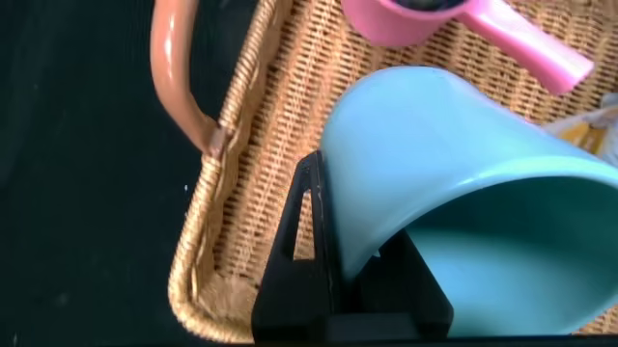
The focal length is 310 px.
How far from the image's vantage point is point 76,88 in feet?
0.703

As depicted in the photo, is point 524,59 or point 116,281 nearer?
point 524,59

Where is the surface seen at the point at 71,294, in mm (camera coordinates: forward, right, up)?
(211, -158, -84)

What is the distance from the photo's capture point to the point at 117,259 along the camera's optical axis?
0.215 m

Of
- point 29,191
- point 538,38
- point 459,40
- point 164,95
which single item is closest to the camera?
point 164,95

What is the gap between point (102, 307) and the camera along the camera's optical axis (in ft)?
0.701

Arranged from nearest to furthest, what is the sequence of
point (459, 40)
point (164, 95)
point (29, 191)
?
point (164, 95) → point (29, 191) → point (459, 40)

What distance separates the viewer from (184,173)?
221 millimetres

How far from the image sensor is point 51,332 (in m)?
0.210

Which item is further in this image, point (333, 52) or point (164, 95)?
point (333, 52)

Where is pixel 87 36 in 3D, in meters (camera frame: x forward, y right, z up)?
(0.215, -0.150, 0.095)

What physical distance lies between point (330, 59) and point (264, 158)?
0.088 metres

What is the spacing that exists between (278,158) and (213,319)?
0.362 ft

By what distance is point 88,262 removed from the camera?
213 millimetres

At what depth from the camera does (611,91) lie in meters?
0.254

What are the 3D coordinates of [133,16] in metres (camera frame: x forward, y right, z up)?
(0.219, -0.120, 0.111)

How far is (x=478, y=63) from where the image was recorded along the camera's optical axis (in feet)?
0.790

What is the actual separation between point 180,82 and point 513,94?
24.9cm

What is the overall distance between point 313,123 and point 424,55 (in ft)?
0.331

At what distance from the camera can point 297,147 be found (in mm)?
224

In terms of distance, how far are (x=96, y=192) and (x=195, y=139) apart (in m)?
0.122

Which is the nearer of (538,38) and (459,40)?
(538,38)

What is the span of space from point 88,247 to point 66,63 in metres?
0.128
